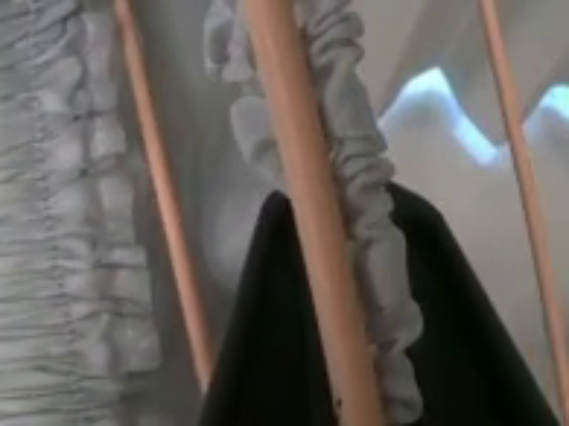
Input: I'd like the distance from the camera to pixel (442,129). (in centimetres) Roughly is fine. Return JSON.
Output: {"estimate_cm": 125}
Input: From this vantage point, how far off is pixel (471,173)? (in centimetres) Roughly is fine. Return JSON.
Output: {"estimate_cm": 123}
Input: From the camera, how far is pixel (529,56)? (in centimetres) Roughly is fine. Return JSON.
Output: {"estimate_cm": 112}
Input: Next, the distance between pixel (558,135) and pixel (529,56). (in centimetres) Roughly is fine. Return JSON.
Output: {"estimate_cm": 18}
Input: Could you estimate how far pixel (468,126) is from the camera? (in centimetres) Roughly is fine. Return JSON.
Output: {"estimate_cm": 125}
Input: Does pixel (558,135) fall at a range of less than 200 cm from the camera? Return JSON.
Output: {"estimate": true}
